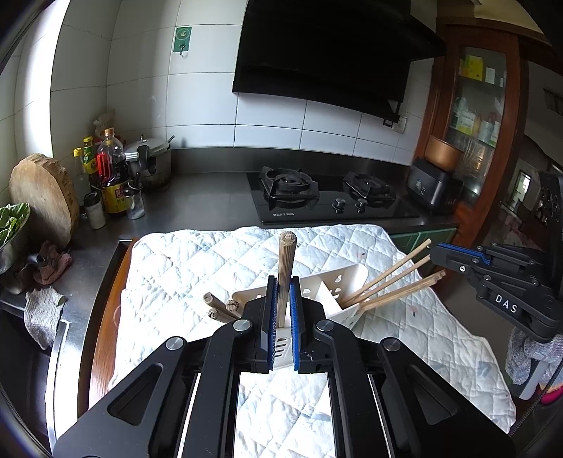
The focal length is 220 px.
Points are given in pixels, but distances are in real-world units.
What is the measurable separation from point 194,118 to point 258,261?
75.0 cm

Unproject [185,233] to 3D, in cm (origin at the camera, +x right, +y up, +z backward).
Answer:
(-25.8, -1.5, -53.0)

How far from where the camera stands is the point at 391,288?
46.3 cm

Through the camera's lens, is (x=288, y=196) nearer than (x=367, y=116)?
Yes

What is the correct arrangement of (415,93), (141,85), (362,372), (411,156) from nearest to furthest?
(362,372) → (141,85) → (415,93) → (411,156)

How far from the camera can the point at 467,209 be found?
90.8 centimetres

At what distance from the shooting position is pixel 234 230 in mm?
621

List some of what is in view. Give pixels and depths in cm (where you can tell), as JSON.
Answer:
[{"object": "pressure cooker", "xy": [148, 159]}, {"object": "round wooden board", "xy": [46, 197]}, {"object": "black appliance", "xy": [432, 190], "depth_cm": 91.1}, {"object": "wooden-handled utensil", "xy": [285, 275], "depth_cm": 11.2}, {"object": "gas hob", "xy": [327, 197], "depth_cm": 90.4}]

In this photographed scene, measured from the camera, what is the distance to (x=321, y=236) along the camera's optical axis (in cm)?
60.3

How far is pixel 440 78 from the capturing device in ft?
2.841

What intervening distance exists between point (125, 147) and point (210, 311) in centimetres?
87.0

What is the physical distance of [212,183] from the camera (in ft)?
2.849

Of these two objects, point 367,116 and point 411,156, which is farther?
point 411,156

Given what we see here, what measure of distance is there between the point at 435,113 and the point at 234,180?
51.85 inches

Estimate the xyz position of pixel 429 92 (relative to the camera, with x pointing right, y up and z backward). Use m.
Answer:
(0.961, 0.893, -0.986)

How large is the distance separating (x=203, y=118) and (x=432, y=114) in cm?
136.8

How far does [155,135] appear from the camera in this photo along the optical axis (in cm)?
81.4

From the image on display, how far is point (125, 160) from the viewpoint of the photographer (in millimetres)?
554
